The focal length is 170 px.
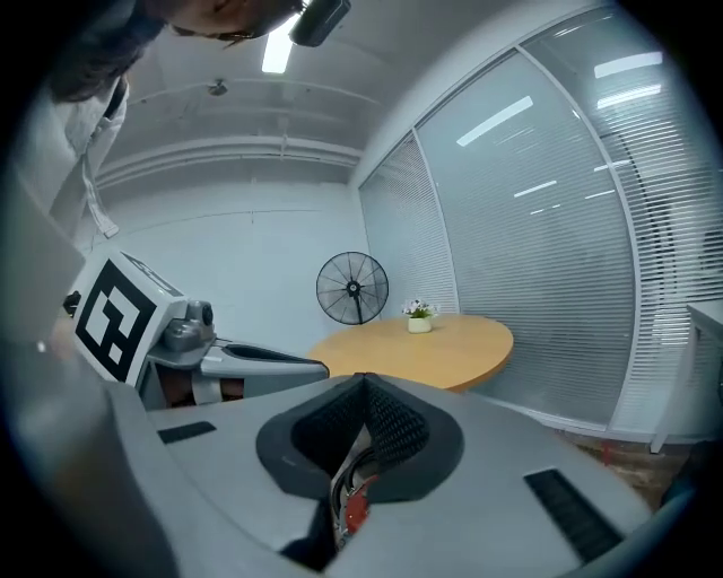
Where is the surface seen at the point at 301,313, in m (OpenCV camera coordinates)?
(-0.737, 0.279, 1.877)

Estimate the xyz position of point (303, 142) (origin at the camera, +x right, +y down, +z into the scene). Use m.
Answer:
(-0.706, -1.674, 1.526)

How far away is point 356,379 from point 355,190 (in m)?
2.508

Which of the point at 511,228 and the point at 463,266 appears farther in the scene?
the point at 463,266

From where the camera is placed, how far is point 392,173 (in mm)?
1556

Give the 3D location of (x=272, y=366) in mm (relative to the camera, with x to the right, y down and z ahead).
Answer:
(-66, 55, 106)

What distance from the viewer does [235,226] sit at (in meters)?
1.618

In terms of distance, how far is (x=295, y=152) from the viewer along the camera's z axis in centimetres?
161.1

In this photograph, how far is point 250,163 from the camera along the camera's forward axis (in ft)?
5.541

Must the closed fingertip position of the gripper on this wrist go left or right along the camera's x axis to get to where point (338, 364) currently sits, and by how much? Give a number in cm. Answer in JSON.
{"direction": "left", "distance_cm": 9.8}

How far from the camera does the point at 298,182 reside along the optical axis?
1.962 metres

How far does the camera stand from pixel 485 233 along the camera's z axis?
921mm

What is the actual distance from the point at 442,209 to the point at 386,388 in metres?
1.383

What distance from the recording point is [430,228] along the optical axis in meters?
1.284

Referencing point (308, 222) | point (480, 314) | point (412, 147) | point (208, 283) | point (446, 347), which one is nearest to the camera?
point (446, 347)

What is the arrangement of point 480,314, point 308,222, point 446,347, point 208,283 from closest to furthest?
point 446,347
point 480,314
point 208,283
point 308,222

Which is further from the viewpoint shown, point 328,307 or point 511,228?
point 328,307

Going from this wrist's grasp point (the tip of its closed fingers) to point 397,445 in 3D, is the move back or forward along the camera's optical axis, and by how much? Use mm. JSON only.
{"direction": "back", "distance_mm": 44}

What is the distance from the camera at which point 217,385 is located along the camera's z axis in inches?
2.97

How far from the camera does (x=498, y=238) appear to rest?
0.851 metres

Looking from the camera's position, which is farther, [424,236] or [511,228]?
[424,236]

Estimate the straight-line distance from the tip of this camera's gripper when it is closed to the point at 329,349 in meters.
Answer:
0.772

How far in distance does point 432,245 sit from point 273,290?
166.9 cm

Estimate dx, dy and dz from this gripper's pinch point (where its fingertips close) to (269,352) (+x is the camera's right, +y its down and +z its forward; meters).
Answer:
(-0.084, 0.008, 0.037)

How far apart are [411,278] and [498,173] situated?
1075 mm

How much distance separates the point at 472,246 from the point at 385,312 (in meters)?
1.248

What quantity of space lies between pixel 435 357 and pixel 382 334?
1.408 ft
